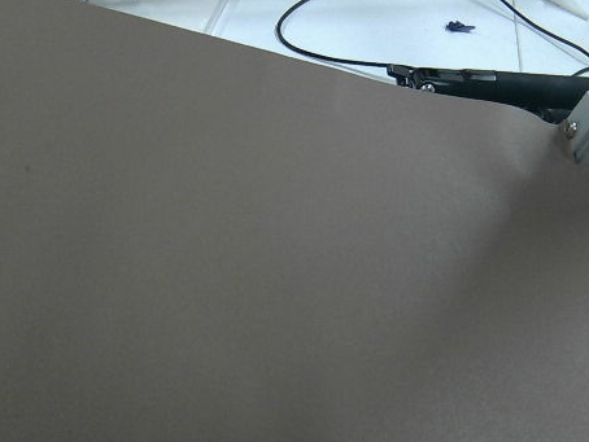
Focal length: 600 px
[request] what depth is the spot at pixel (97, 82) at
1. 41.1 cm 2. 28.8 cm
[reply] 2. 28.8 cm
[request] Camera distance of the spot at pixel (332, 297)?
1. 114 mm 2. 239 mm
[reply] 2. 239 mm
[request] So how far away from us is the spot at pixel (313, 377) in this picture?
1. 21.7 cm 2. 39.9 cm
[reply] 1. 21.7 cm
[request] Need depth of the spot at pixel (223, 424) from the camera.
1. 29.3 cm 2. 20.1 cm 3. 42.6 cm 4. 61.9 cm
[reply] 2. 20.1 cm
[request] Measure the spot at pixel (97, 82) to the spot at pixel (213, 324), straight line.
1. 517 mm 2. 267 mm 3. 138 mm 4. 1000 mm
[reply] 3. 138 mm
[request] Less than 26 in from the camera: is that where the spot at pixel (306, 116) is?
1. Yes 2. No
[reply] 1. Yes
